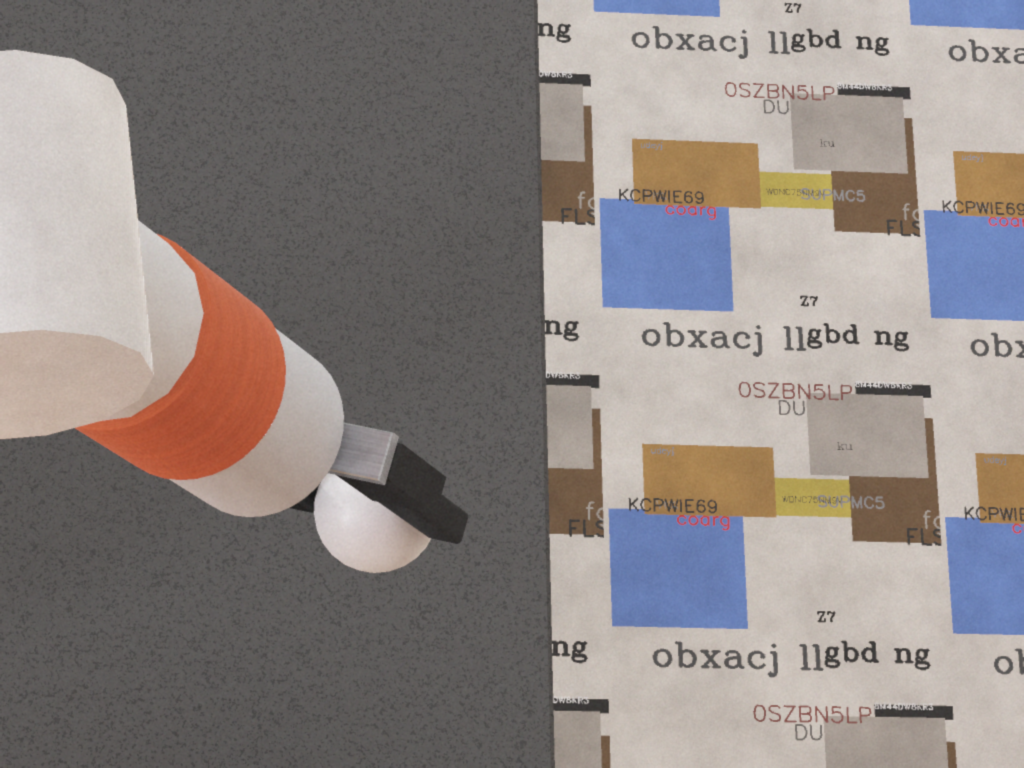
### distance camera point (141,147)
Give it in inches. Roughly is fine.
Around 56 inches

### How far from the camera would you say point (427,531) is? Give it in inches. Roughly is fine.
Around 46 inches

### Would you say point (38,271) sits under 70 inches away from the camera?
Yes

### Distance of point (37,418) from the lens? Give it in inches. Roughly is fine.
Around 37 inches

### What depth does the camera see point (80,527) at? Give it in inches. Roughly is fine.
Around 53 inches

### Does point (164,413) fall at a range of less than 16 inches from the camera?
No

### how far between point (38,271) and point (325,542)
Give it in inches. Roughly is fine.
Around 12 inches

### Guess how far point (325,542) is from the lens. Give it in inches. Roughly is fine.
Around 47 inches

